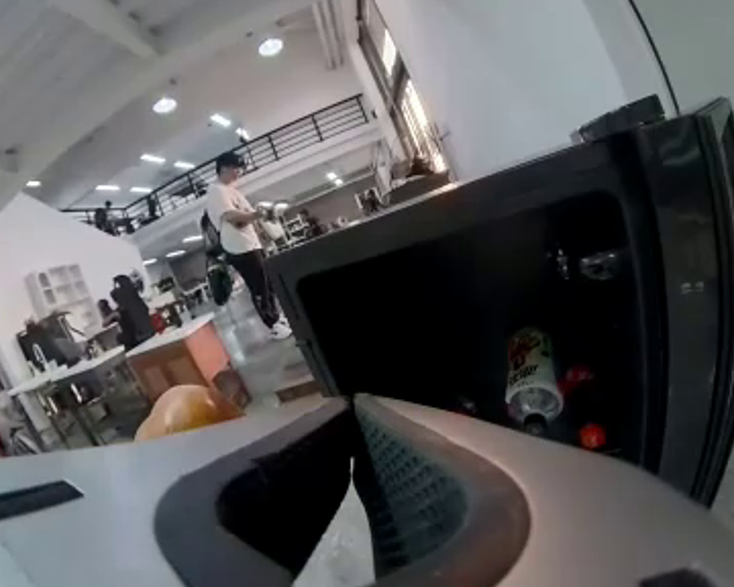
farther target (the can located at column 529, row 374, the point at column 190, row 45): The point at column 190, row 45.
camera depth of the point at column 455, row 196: 25.8 cm.
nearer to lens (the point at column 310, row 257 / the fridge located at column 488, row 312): The point at column 310, row 257.
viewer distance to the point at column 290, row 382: 226.8 cm.
